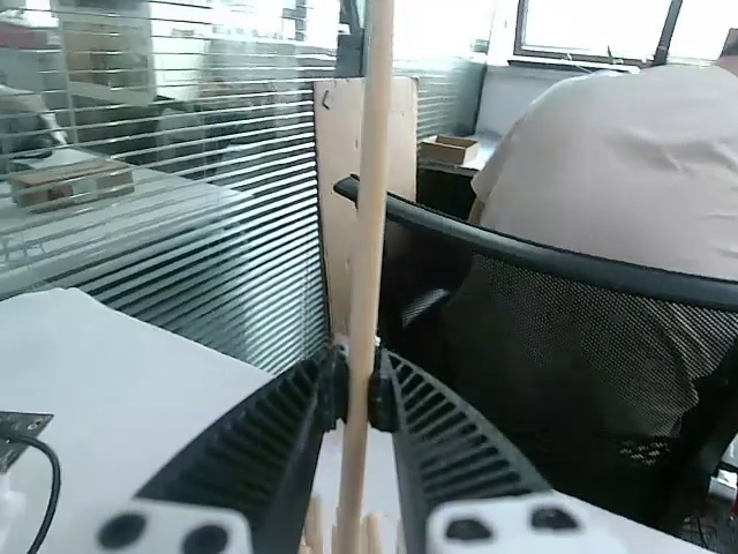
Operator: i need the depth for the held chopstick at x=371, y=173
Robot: 12cm
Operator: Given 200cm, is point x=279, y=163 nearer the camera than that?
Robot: yes
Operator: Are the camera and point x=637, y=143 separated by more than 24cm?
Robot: yes
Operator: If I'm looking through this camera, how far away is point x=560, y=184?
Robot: 55cm
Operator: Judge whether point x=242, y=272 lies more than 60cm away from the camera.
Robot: yes
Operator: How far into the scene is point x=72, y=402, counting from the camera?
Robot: 49cm
